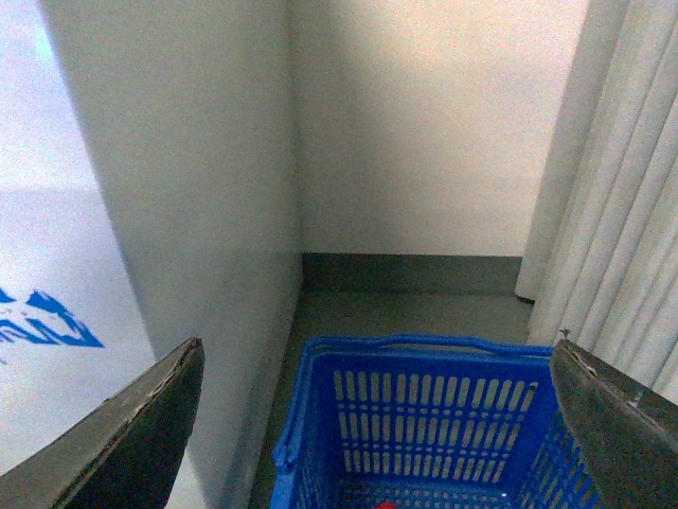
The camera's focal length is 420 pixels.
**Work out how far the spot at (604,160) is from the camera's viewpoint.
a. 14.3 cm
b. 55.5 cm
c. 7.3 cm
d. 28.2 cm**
b.

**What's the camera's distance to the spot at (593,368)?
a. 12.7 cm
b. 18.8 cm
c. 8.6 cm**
c.

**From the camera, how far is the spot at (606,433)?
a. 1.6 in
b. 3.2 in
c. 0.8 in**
b.

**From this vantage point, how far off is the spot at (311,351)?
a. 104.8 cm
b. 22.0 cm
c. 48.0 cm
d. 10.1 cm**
c.

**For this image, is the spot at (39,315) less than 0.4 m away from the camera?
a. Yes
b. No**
a.

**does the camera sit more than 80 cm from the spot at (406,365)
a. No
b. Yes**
a.

